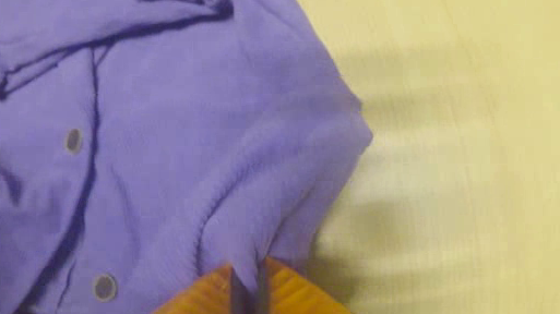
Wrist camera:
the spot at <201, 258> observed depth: 17.4 centimetres
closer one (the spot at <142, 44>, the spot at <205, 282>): the spot at <205, 282>
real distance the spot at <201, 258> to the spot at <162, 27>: 18.9 centimetres
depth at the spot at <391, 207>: 19.6 centimetres
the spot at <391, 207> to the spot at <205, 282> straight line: 11.5 centimetres
